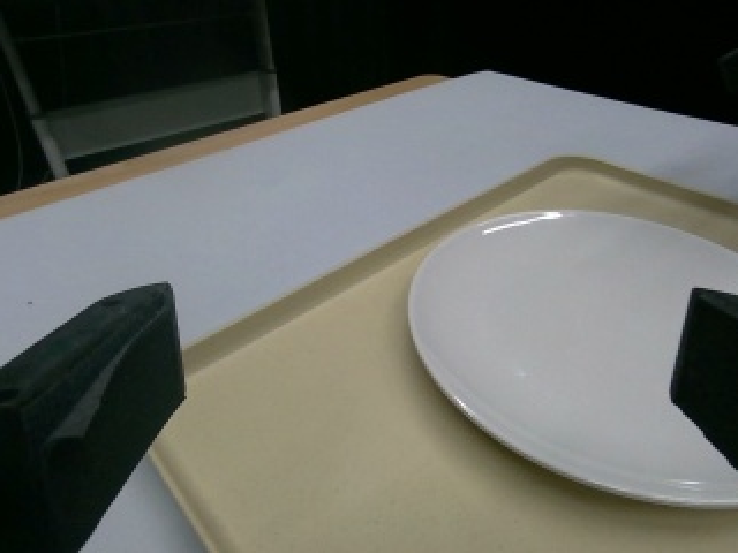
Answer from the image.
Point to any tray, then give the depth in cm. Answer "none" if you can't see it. (326,390), 23.4 centimeters
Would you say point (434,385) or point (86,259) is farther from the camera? Point (86,259) sits farther back.
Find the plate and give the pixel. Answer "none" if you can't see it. (603,335)
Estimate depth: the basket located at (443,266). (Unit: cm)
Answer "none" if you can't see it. none
